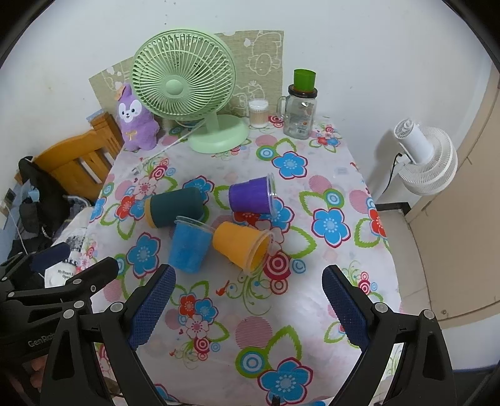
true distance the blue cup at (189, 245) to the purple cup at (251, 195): 0.133 meters
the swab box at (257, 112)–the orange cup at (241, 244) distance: 0.383 meters
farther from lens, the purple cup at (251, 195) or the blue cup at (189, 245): The purple cup
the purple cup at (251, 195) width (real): 0.076 meters
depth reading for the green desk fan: 0.289 meters
